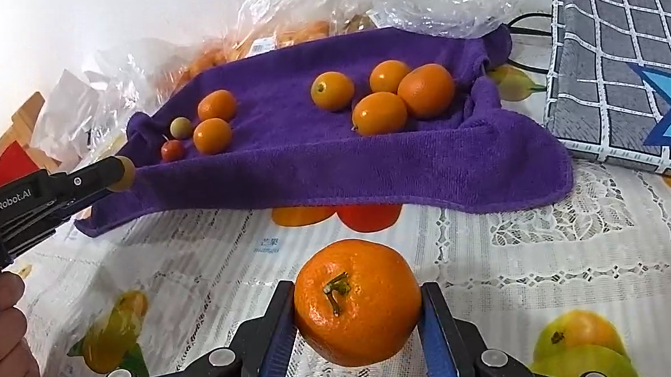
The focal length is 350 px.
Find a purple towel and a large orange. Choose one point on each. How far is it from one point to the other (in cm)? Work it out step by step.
Purple towel: pixel (482, 156), depth: about 16.1 cm
Large orange: pixel (356, 293), depth: about 9.8 cm
Gap in the image plane: about 7.7 cm
Depth gap = 16.1 - 9.8 = 6.3 cm
Total distance = sqrt(gap in the image plane^2 + depth gap^2) = sqrt(7.7^2 + 6.3^2) = 9.9 cm
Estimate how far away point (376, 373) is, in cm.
12.9
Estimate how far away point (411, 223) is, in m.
0.182
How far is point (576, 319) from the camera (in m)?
0.118
